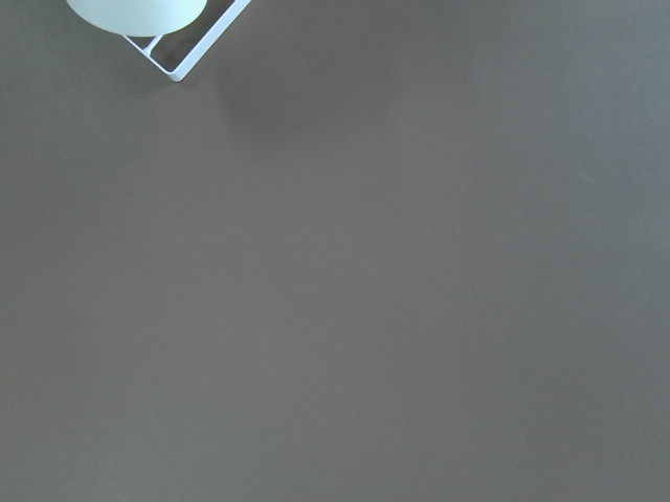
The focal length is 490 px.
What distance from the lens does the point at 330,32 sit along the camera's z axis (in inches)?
12.05

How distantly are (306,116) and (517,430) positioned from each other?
23.9cm

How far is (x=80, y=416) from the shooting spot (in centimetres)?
31.5

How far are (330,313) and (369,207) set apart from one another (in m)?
0.07

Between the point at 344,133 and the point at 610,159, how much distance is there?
16.7cm

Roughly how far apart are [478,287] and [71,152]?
0.900 ft

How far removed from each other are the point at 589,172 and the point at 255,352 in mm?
240

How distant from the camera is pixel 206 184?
12.22 inches

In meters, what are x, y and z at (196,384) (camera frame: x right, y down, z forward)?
(-0.089, 0.084, 0.313)

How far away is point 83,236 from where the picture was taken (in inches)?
12.35

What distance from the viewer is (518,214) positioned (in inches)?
12.05

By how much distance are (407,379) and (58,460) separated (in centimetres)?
23.4

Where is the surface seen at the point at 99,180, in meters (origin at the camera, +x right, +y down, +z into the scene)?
(-0.151, -0.047, 0.313)

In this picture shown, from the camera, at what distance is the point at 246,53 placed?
30.8 centimetres

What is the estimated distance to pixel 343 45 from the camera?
30.6 cm

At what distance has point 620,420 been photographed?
30.6cm

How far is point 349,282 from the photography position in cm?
30.9

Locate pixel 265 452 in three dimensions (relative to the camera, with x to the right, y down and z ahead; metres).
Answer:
(-0.045, 0.127, 0.312)
